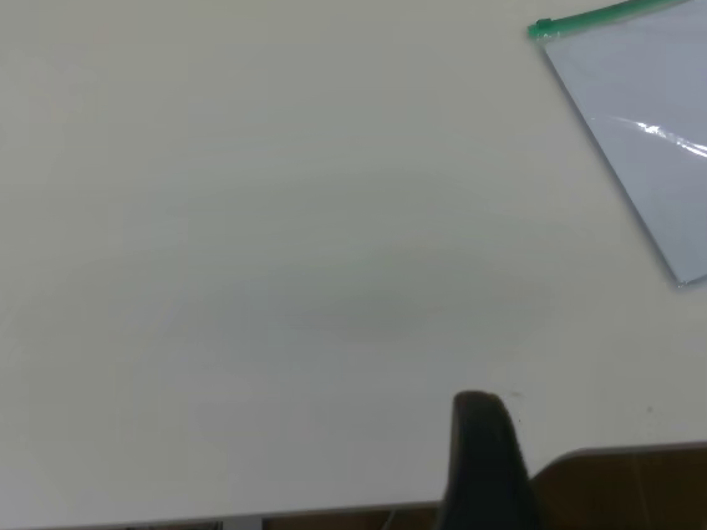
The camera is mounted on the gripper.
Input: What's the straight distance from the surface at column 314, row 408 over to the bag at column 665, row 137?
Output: 31.3 centimetres
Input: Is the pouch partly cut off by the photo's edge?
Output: Yes, on the right.
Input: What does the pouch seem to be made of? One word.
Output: Plastic
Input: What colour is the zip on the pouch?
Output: The zip is green.
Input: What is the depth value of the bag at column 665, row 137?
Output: 54.6 centimetres
